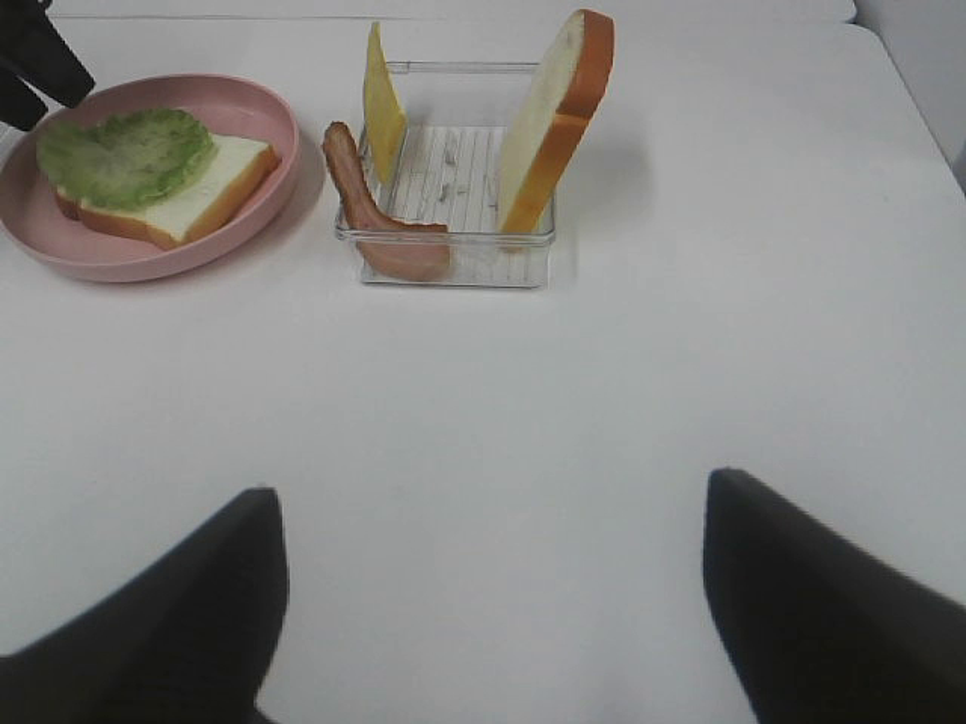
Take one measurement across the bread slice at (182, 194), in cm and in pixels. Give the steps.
Actual size ≈ 13.4 cm
Opposite edges: (90, 228), (279, 159)
Size in the image = √((279 − 90)² + (228 − 159)²) = 201 px
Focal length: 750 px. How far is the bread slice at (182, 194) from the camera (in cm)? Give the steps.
Depth = focal length × actual size / size in the image = 750 × 13.4 / 201 = 50.0 cm
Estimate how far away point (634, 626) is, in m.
0.341
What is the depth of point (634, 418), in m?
0.411
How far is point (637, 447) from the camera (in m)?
0.400
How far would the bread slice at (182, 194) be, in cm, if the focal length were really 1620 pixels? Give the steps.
Depth = focal length × actual size / size in the image = 1620 × 13.4 / 201 = 108.0 cm
